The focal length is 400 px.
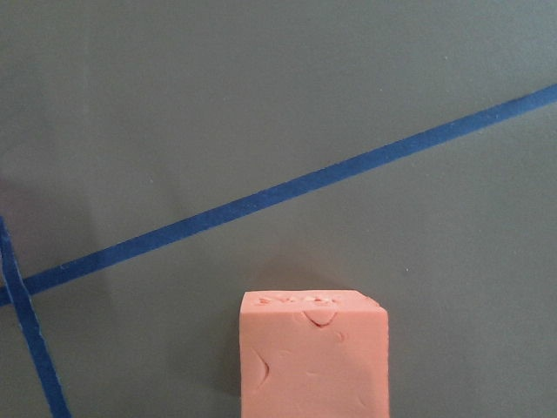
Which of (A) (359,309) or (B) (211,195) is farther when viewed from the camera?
(B) (211,195)

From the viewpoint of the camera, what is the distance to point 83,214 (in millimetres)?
220

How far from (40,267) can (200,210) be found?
0.091 meters

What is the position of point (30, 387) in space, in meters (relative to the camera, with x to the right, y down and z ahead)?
(-0.132, 0.094, 0.214)

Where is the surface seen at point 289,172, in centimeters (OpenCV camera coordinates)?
(0.6, -2.1, 22.6)

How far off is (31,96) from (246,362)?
0.184 m

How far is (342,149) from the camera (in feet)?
0.749

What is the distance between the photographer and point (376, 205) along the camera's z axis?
0.228m

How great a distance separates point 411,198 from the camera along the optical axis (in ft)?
0.751

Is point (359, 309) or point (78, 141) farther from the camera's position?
point (78, 141)

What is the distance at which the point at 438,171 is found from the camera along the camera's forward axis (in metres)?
0.230

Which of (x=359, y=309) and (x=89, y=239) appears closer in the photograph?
(x=359, y=309)

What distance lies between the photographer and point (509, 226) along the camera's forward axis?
0.231m

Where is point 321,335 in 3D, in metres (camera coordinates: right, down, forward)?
(0.017, 0.051, 0.164)

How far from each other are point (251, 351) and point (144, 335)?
84 mm

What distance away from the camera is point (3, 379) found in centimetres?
21.4

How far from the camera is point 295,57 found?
0.229 meters

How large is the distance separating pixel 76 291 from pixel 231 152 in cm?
11.3

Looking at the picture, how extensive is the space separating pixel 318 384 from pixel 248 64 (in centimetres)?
16.9

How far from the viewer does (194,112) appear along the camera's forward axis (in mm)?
225

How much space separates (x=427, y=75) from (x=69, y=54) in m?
0.202
